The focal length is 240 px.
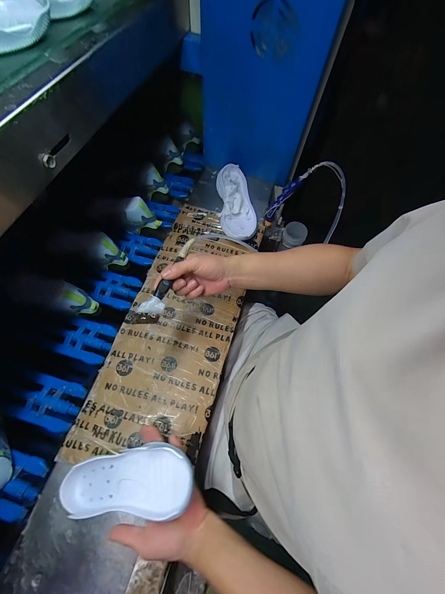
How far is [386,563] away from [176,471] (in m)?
0.29

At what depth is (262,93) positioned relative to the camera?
0.73m

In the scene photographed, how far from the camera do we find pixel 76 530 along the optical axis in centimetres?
39.8

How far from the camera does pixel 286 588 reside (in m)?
0.30

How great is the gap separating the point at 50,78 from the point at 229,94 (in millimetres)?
622

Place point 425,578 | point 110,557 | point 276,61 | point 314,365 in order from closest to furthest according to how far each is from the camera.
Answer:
1. point 425,578
2. point 314,365
3. point 110,557
4. point 276,61

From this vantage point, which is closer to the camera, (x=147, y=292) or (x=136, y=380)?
(x=136, y=380)

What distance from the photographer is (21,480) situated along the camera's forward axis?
452 mm

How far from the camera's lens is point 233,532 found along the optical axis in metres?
0.35

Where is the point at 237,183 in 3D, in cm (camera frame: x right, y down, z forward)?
(4.6, -34.6, 74.3)

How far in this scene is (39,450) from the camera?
62.8cm

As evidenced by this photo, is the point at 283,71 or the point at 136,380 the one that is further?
the point at 283,71

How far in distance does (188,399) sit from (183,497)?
0.574ft

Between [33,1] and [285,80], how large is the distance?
61.1 cm

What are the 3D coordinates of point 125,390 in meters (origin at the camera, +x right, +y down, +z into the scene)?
(-0.196, 0.188, 0.492)

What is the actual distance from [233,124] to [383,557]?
108.9cm

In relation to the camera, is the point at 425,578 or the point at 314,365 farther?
the point at 314,365

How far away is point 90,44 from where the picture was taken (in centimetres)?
33.9

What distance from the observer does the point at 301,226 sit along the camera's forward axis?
0.78 m

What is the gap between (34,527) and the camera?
398mm

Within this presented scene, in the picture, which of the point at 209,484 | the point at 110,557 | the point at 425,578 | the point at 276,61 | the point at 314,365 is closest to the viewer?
the point at 425,578

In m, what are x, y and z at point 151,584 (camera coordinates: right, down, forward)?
(-0.108, 0.440, 0.373)

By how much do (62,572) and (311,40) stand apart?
110.6 centimetres
